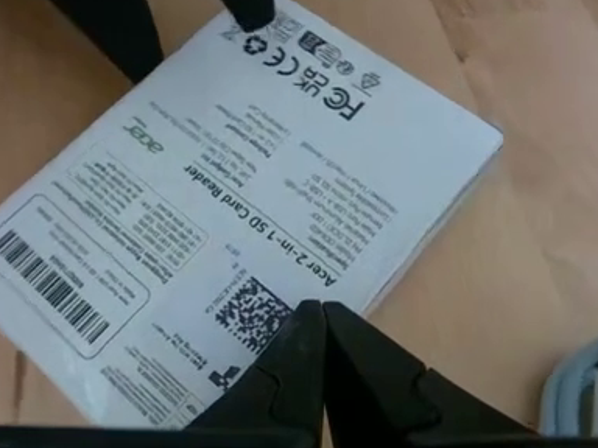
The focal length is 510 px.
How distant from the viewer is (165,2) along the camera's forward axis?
6.75 inches

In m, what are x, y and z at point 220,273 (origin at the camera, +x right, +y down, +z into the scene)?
(-0.019, 0.012, 0.121)

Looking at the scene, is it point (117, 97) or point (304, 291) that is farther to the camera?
point (117, 97)

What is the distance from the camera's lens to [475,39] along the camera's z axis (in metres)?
0.18

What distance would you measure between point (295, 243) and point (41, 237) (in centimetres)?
6.4

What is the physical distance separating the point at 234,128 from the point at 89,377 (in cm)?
7.4

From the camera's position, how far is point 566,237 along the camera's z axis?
14.9cm

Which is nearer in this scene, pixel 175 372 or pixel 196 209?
pixel 175 372

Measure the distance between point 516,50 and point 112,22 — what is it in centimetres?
13.0

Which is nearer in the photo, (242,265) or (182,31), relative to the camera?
(242,265)

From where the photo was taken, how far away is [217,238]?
126mm

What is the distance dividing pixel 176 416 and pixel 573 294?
10.9cm

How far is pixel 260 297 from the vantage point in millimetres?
121

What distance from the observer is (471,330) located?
0.448ft

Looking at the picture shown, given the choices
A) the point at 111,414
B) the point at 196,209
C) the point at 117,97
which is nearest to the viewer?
the point at 111,414

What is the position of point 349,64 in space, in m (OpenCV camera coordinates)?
(0.014, -0.046, 0.149)

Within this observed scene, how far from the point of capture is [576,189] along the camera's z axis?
0.16 meters

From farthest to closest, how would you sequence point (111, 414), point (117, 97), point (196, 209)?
point (117, 97)
point (196, 209)
point (111, 414)

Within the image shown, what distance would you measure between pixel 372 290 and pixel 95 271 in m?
0.07

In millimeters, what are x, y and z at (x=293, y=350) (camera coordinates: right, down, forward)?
(-1, 20, 78)

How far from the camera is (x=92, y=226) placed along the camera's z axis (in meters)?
0.12

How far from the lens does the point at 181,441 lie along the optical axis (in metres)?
0.03

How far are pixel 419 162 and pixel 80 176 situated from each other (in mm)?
91
